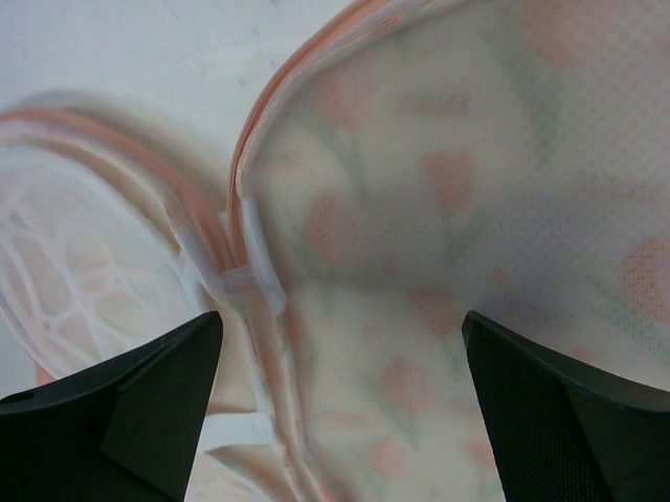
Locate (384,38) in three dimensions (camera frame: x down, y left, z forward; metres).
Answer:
(-0.064, -0.012, 0.120)

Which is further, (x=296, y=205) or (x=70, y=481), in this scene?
(x=296, y=205)

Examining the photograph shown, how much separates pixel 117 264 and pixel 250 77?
0.357ft

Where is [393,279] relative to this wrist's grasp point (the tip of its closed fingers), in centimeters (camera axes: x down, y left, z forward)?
(-1.0, -2.0, 0.5)

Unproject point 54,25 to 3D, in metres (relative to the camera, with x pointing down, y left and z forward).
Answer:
(-0.092, 0.115, 0.162)

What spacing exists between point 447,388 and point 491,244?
65 millimetres

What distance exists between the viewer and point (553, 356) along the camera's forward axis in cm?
9.7

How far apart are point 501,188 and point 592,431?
0.249ft

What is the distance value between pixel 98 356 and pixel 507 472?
21.3 centimetres

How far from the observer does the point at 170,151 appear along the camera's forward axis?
6.57 inches

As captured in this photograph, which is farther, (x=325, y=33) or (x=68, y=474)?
(x=325, y=33)

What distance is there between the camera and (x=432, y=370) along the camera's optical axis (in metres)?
0.164

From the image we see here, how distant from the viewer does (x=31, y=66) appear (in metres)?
0.176

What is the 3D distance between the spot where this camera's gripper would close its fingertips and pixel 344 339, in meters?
0.029

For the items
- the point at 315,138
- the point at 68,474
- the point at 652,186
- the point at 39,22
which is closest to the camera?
the point at 68,474

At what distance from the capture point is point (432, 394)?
0.555ft

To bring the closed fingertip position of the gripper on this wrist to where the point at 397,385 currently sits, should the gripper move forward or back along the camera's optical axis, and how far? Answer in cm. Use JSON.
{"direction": "forward", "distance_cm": 2.5}

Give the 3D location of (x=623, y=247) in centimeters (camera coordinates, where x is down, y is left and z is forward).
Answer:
(-0.3, -8.2, 12.0)

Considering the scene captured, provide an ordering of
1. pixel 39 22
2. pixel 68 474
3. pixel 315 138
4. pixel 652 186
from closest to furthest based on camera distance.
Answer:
1. pixel 68 474
2. pixel 652 186
3. pixel 315 138
4. pixel 39 22

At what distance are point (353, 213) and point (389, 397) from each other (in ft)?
0.275

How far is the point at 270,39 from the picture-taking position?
0.435ft

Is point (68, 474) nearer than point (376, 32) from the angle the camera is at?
Yes

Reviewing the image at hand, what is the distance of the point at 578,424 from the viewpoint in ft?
0.245

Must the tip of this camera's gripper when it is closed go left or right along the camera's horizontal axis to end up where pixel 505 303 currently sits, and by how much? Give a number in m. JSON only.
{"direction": "right", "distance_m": 0.057}

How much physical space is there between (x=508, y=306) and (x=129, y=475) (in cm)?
11.9

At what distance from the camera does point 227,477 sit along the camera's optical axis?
0.227 meters

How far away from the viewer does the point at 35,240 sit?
203 millimetres
